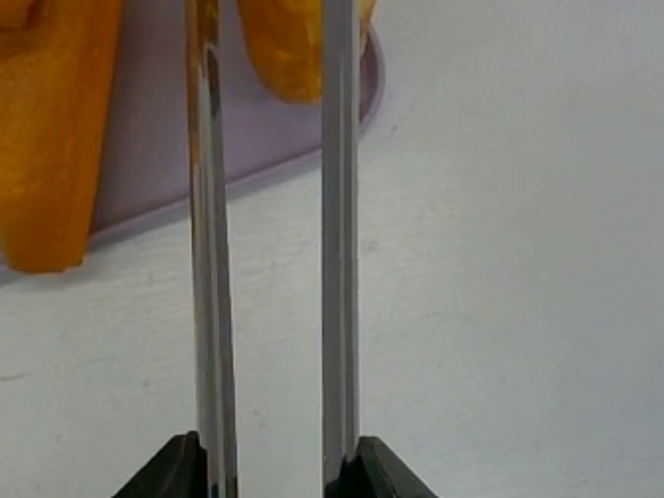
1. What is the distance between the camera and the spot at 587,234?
33.2 centimetres.
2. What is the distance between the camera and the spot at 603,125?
34.1 centimetres.
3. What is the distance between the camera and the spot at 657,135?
34.3 centimetres.
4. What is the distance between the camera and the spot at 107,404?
29.5 centimetres.
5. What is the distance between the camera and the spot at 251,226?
31.4 centimetres.
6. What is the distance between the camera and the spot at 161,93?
31.4 centimetres.
